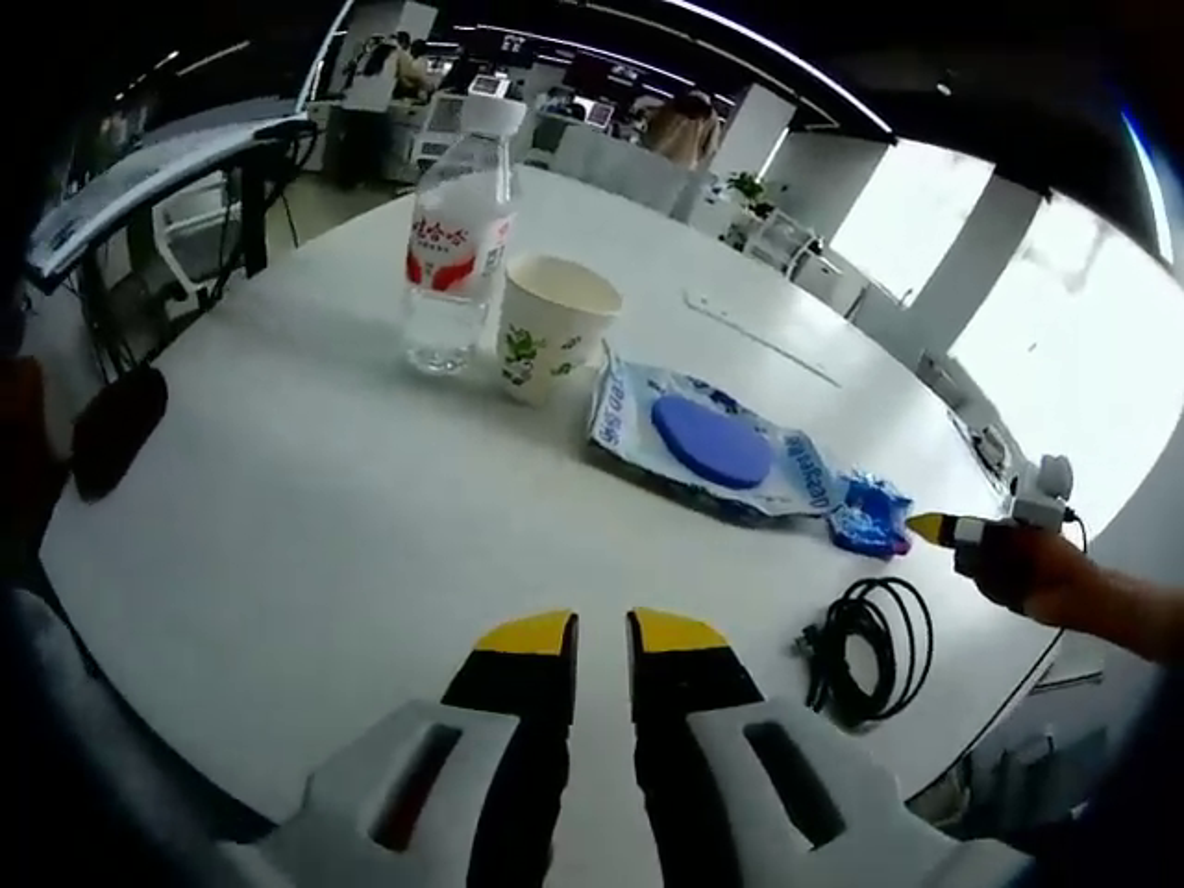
The paper cup width? I need it in mm.

Approximately 59 mm.

